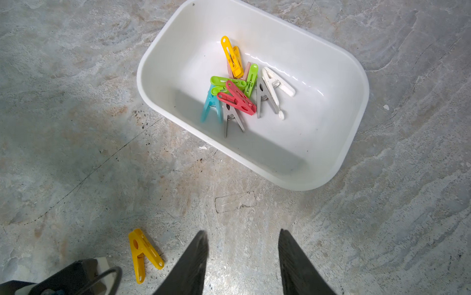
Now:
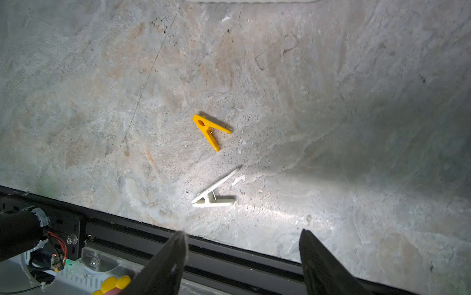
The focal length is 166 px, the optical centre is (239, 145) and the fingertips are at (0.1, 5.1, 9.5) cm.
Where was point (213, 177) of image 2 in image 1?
out of view
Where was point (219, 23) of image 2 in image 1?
[196, 149]
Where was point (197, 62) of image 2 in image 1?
[160, 173]
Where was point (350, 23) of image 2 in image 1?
[300, 210]
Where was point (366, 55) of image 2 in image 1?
[306, 245]
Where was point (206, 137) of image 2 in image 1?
[134, 262]
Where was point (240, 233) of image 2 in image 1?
out of view
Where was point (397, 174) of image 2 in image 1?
out of view
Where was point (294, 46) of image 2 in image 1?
[251, 205]
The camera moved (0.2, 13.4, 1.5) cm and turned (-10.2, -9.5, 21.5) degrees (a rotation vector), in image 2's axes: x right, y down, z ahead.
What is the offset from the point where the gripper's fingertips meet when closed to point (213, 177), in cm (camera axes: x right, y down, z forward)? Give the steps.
Same point in image 1: out of view, so can't triangulate
Depth ≈ 23.1 cm
Right of the camera ≈ -3.6 cm
Down from the camera ≈ 4.1 cm
From the fingertips = (right, down, depth) − fingertips = (-3.6, 4.1, 23.1) − (0.1, 5.1, 9.5) = (-3.7, -1.0, 13.6) cm
Between the fingers? no
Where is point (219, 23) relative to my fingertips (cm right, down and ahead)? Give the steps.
Same point in image 1: (196, 149)
Lens distortion: small, but non-square pixels can throw off triangulation
Depth ≈ 22.9 cm
Right of the camera ≈ -2.7 cm
Down from the camera ≈ -15.7 cm
From the fingertips = (right, down, depth) − fingertips = (-2.7, -15.7, 22.9) − (0.1, 5.1, 9.5) = (-2.8, -20.8, 13.4) cm
Between the fingers? no
